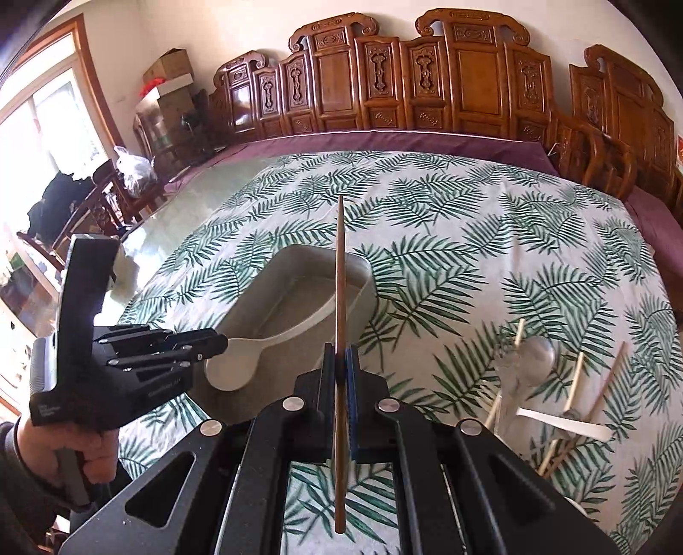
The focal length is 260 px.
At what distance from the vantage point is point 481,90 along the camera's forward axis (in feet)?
2.506

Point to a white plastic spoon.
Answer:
[563,422]

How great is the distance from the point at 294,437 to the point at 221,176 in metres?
0.868

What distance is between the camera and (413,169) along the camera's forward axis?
49.6 centimetres

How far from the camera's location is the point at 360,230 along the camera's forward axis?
38.8 centimetres

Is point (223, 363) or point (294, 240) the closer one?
point (223, 363)

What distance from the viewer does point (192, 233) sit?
517 millimetres

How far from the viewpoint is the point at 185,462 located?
0.051 meters

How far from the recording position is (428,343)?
24.8 centimetres

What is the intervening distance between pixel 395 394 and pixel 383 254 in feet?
0.612

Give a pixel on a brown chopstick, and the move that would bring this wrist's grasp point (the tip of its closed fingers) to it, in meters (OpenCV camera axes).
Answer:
[340, 264], offset (-0.001, -0.052, 0.042)

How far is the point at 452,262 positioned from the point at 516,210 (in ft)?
0.621

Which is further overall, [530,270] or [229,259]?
[229,259]

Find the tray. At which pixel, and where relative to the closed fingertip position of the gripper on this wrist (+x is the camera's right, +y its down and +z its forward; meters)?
[238,311], offset (-0.110, -0.011, 0.138)

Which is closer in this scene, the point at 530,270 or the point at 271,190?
the point at 530,270

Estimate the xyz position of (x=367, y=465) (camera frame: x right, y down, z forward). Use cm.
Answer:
(2.3, 14.9, 18.4)

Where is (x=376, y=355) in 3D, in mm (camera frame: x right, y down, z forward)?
(36, 66, 253)

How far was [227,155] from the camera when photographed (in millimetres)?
1362

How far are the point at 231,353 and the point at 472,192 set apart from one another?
450mm

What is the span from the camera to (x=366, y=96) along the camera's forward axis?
3.381 feet
